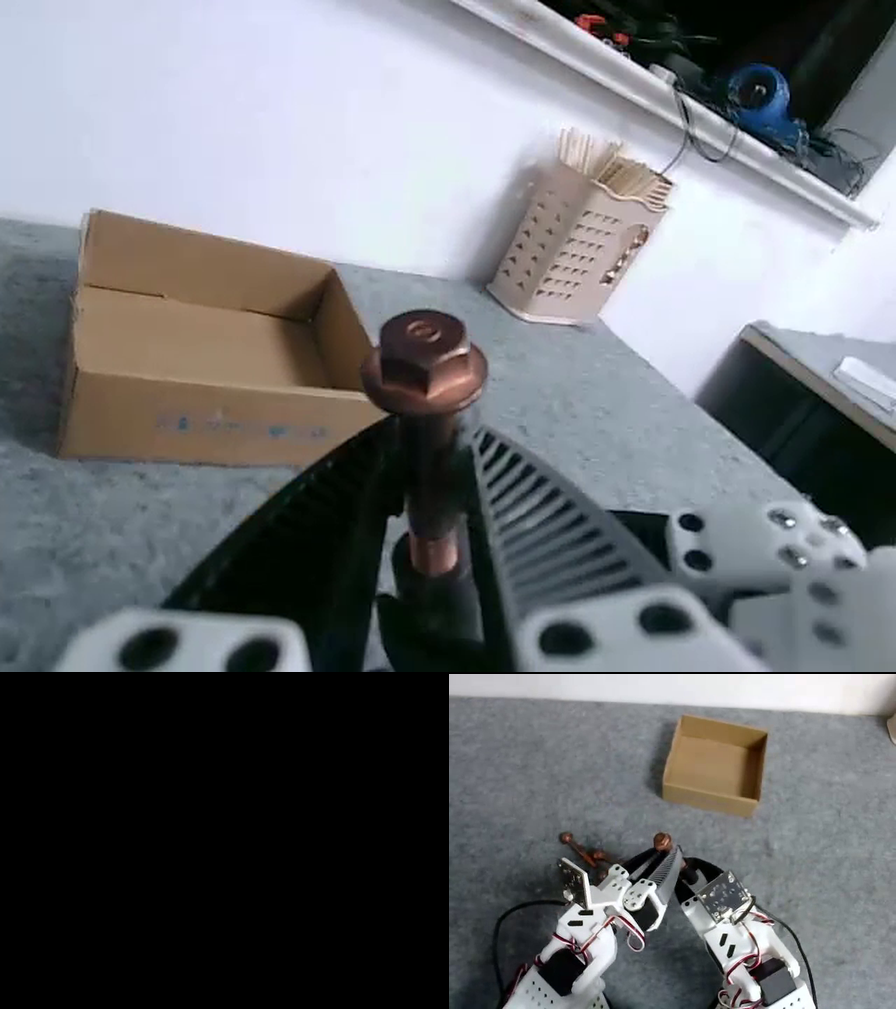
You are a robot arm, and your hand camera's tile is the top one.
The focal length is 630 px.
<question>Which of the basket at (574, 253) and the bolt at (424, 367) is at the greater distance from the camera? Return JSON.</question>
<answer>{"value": "basket"}</answer>
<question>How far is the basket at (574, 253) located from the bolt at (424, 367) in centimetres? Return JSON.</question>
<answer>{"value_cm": 59.8}</answer>
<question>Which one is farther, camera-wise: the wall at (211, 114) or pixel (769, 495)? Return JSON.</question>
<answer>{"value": "pixel (769, 495)"}</answer>
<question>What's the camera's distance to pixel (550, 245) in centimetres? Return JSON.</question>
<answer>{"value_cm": 66.3}</answer>
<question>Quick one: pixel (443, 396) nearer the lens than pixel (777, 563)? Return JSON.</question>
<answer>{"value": true}</answer>
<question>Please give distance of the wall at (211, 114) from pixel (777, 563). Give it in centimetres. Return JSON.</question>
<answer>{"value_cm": 44.7}</answer>
